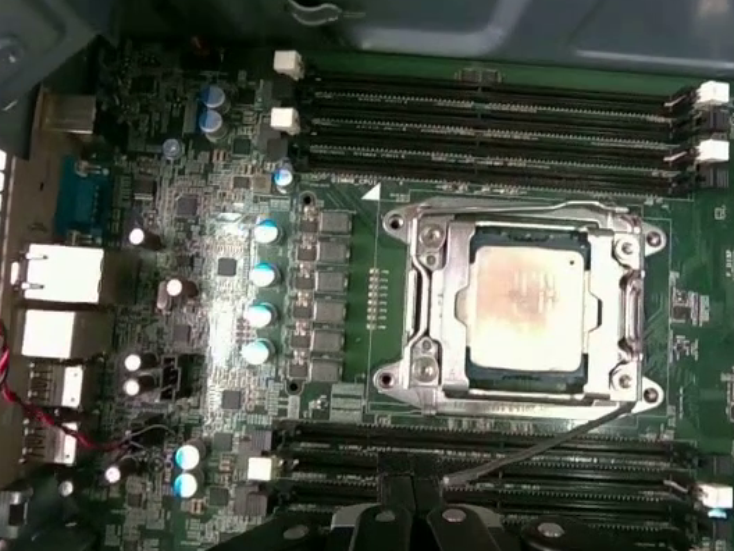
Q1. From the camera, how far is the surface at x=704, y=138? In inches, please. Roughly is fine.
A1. 7

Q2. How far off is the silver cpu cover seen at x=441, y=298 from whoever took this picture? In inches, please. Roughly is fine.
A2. 7

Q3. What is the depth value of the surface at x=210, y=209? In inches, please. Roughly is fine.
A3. 8

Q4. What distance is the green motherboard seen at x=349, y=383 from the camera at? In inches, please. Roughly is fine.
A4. 8

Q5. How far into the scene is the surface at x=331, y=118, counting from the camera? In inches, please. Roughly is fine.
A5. 8

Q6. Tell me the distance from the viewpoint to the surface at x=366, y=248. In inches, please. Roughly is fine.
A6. 8

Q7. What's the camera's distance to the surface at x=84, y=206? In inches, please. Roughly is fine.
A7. 7

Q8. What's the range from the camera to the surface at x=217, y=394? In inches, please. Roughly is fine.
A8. 8

